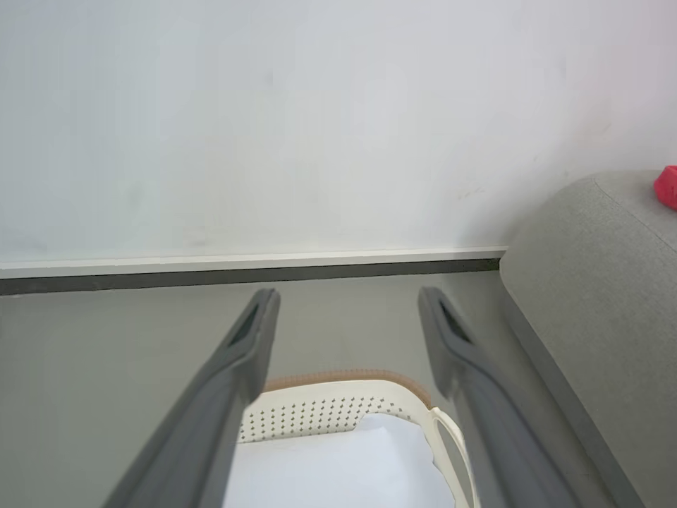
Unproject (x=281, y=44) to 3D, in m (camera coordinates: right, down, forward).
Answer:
(-0.068, -0.255, 0.425)

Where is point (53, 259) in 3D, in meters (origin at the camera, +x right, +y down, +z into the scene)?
(-0.473, 0.010, 0.561)

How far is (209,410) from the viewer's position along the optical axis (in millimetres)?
64

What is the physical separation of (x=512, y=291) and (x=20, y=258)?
0.830m

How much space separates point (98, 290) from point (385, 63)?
1.998ft

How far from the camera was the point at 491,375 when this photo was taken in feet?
0.235

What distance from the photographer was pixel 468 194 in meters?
0.646

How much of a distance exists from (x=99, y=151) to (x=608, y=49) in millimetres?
747

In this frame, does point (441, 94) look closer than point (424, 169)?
Yes

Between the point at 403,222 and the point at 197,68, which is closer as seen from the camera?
the point at 197,68

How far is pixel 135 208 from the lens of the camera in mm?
532

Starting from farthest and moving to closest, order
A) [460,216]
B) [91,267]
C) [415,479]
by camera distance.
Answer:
[460,216] > [91,267] > [415,479]

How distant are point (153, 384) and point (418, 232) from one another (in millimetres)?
534

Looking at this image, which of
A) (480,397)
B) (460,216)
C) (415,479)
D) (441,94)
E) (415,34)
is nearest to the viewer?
(480,397)

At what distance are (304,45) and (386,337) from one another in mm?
476

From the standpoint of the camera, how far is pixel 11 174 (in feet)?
1.505

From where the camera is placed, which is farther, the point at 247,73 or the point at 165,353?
the point at 165,353

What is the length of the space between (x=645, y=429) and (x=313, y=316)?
0.497 meters

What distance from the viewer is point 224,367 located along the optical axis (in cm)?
7.4

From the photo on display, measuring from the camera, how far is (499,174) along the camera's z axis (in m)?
0.628

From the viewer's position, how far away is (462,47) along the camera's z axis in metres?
0.467

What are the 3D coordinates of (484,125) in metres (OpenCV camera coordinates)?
(0.234, -0.205, 0.553)

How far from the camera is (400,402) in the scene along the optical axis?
41.6 cm
